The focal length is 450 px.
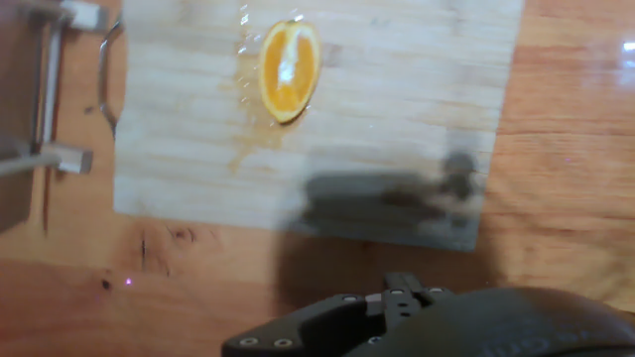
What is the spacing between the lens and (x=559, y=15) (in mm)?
287

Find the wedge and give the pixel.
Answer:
(289, 68)

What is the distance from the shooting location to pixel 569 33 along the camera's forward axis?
287 millimetres
